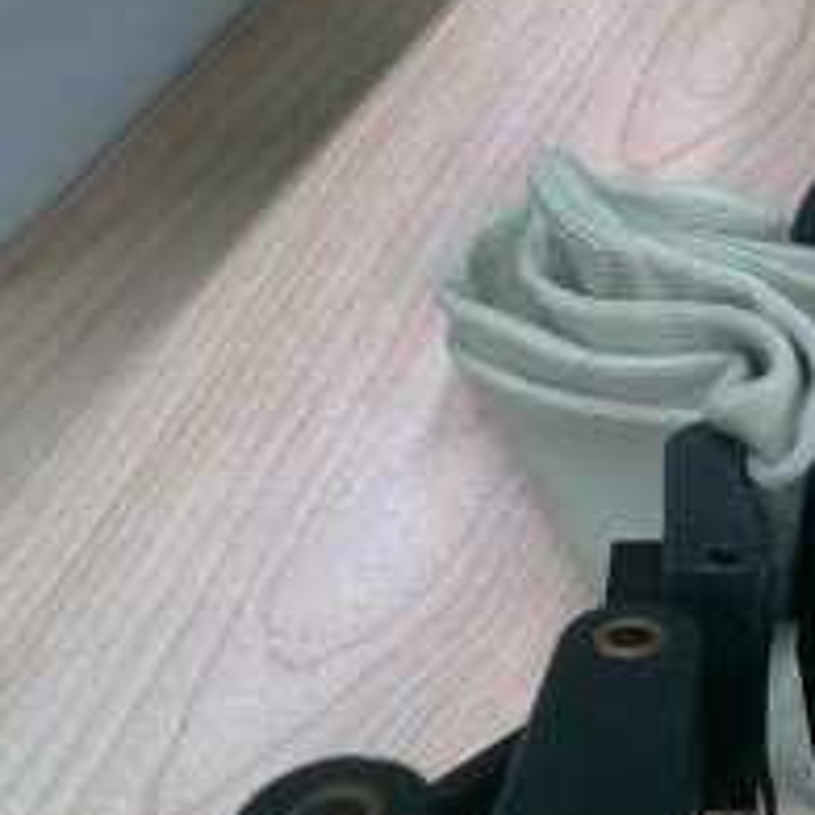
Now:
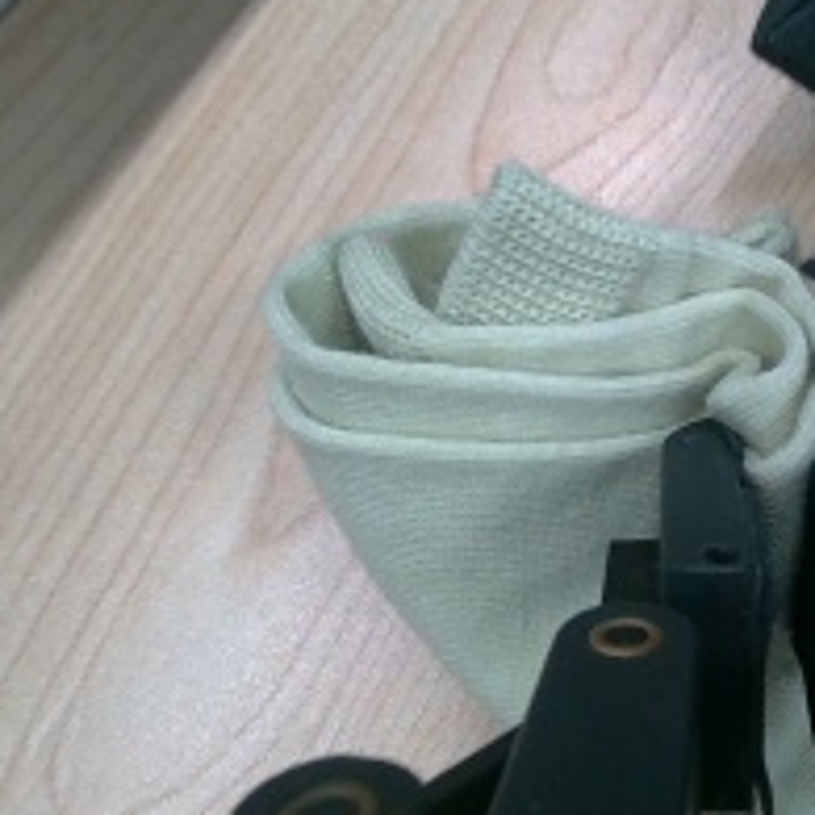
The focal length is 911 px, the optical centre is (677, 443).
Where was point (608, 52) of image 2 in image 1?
[734, 58]
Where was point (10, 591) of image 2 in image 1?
[238, 466]
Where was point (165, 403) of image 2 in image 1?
[368, 321]
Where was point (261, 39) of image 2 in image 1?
[453, 33]
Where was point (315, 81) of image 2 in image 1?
[496, 69]
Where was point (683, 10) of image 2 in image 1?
[796, 27]
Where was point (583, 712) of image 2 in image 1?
on the gripper
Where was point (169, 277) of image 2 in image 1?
[374, 220]
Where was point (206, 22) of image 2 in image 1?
[409, 17]
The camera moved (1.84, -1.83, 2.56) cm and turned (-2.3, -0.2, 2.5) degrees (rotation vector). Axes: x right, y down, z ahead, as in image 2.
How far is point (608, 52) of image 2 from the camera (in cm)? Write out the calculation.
In image 1: (734, 58)
Lens distortion: small
Corrected for the turn = (734, 58) rotated by (2.3, 0.2, -2.5) degrees = (720, 12)
Disparity in x = 720 - 608 = 112 px
Pixels from centre = 720 - 677 = 43 px
Depth = (focal length * move right - pixels from centre * move ahead) / disparity = (911 * 1.84 - 43 * 2.56) / 112 = (1676.24 - 110.08) / 112 = 1566.16 / 112 = 14.0 cm
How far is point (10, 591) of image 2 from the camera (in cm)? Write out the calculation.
In image 1: (238, 466)
Lens distortion: too large to triangulate
Depth ≈ 11.7 cm
